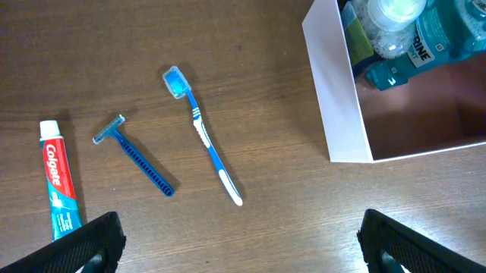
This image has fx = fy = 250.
If the gripper slid straight sideways into the Colgate toothpaste tube, which side of the Colgate toothpaste tube, as the camera sees it, would not take the hit, left or right?
Answer: left
Would cropping away the right half of this picture keep the Colgate toothpaste tube in view?
Answer: yes
